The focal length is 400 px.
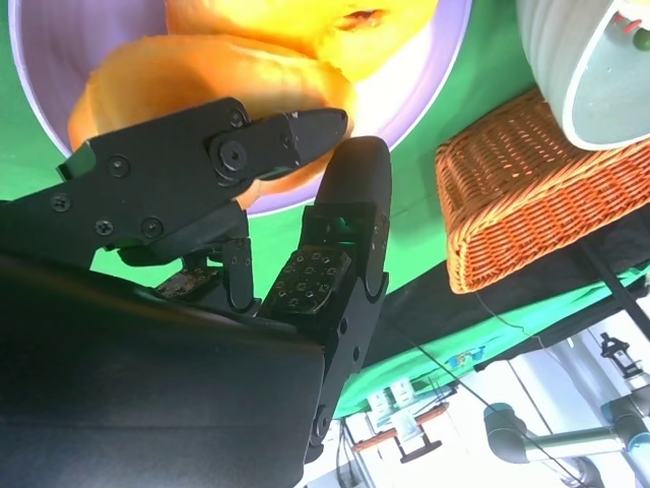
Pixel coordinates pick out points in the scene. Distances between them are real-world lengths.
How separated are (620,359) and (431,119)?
132.9 cm

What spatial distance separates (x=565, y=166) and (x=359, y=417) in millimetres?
845

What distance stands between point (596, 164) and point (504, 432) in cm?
130.1

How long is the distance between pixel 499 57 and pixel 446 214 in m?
0.112

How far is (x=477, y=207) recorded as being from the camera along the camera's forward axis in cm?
26.0

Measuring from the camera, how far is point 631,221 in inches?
31.75

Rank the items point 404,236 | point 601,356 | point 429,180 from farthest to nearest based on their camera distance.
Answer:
point 601,356 → point 404,236 → point 429,180

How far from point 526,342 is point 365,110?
104.5cm

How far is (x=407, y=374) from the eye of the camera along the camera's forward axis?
0.852 meters

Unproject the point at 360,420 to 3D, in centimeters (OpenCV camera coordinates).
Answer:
(7.1, 42.7, 94.5)

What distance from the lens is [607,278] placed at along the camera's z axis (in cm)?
76.5

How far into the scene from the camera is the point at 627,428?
1143mm

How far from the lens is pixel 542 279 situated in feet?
2.705

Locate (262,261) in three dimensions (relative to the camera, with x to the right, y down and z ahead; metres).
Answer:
(-0.061, 0.017, 0.354)

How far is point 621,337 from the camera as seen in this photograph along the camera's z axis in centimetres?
123.5

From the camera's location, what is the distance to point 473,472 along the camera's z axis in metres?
1.661

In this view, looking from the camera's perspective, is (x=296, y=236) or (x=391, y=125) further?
(x=296, y=236)

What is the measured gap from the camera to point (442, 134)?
30.5 cm

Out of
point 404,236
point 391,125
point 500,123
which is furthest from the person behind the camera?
point 404,236

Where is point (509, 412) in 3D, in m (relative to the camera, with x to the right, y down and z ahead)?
(0.616, 0.583, 1.347)

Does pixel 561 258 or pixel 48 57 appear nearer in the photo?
pixel 48 57

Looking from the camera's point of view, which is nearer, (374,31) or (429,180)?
(374,31)

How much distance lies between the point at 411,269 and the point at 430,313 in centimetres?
36.6
